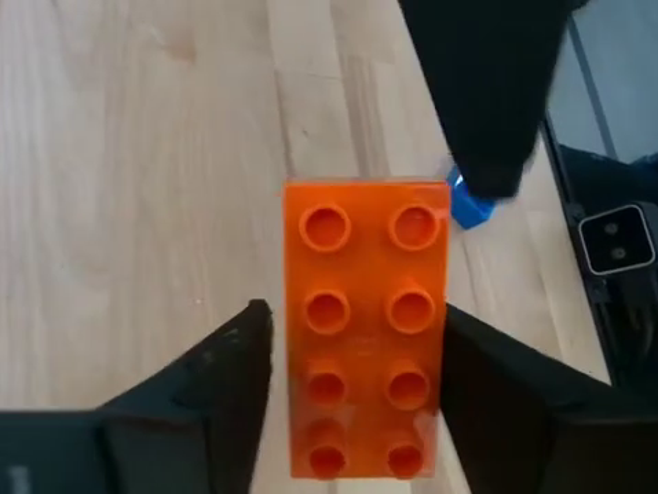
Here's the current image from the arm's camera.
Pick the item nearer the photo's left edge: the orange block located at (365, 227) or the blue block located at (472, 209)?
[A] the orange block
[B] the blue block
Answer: A
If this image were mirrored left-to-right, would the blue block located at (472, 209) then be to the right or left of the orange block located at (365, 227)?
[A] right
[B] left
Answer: B
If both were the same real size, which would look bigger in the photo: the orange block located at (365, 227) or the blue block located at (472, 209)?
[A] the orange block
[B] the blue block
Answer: A
